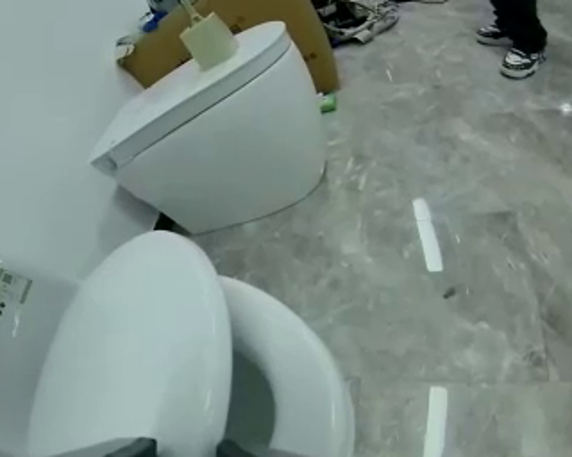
Estimate the camera's range to the spot at x=136, y=163.
about 0.753 m
If you measured from the camera, would the spot at x=308, y=347 or the spot at x=159, y=195 be closer?
the spot at x=308, y=347
What is the Euclidean distance between the spot at x=49, y=211 and the spot at x=136, y=163?
about 0.340 m
What's the camera depth reading for the spot at x=16, y=411?
about 0.235 m
What's the distance to the spot at x=201, y=86 from the camera position?
about 0.618 m
The spot at x=159, y=195 and the spot at x=201, y=86: distance?
about 0.416 m
If I'm looking through this camera, how far away is the spot at x=49, y=211?
about 0.667 m
Can you tell how far the spot at x=190, y=90 is from the camera?
about 0.640 m
